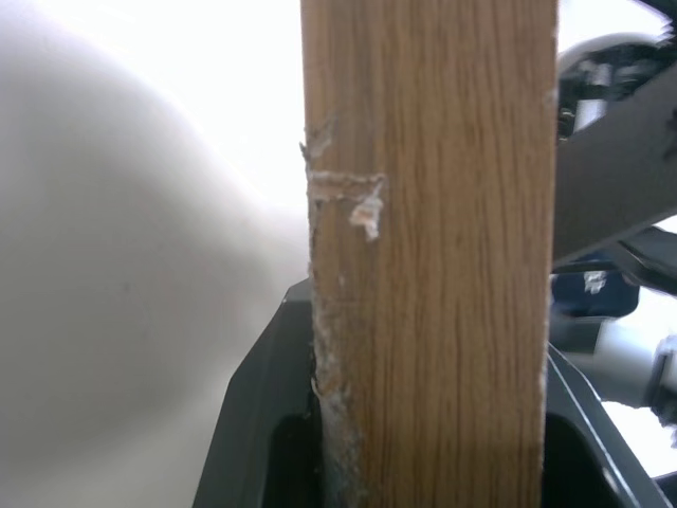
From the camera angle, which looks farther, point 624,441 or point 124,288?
point 124,288

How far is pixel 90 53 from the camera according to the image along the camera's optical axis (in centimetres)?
12.8

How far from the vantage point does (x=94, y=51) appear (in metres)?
0.129

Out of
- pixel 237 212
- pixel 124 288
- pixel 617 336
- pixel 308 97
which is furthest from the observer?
pixel 617 336

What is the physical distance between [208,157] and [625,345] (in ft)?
1.130

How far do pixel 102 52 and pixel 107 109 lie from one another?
0.76 inches

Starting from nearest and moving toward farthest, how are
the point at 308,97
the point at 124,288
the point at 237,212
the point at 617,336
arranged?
1. the point at 308,97
2. the point at 124,288
3. the point at 237,212
4. the point at 617,336

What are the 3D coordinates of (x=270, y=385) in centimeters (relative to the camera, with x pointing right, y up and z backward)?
(-1.1, -2.0, -6.5)

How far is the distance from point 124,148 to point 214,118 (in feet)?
0.159

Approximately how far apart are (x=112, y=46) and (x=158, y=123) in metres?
0.027

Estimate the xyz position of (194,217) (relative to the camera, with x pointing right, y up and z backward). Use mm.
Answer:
(-54, 14, -155)

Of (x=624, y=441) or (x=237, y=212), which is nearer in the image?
(x=624, y=441)

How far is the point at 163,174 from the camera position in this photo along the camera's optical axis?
146mm

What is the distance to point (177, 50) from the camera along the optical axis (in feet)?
0.529

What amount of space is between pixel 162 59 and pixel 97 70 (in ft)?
0.100

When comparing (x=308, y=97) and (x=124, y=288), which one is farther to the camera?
(x=124, y=288)

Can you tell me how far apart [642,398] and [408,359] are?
363 millimetres

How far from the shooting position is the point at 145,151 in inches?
5.54

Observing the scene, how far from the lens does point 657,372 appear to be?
0.320 meters

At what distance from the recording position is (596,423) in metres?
0.063

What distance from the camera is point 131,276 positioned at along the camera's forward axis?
0.421 feet

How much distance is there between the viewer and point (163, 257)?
5.50 inches

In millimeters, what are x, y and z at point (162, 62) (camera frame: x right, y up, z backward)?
(-66, 72, -154)
